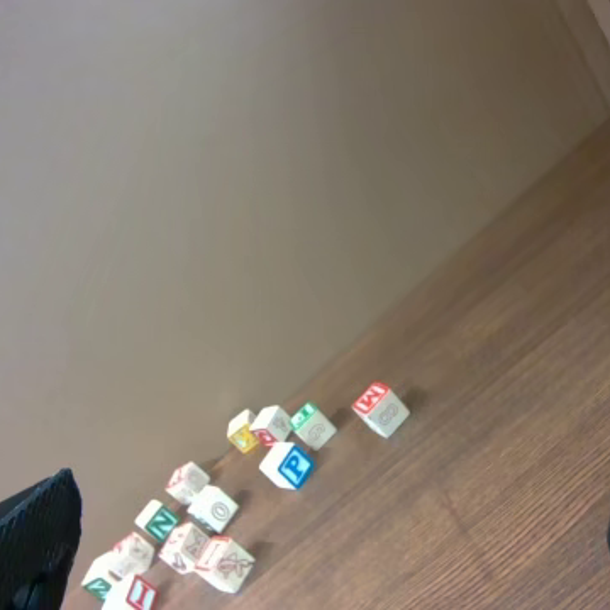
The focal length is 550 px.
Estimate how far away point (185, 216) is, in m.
0.57
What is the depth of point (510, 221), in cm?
62.8
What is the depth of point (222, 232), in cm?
58.8
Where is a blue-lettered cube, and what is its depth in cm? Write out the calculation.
Location: (285, 465)
Endpoints: (271, 449), (304, 482)
Size in pixels = sqrt((304 - 271)^2 + (482 - 449)^2) = 47 px
Real size ≈ 4.2 cm
Distance = focal length * real size / size in pixels = 550 * 4.2 / 47 = 49.1 cm
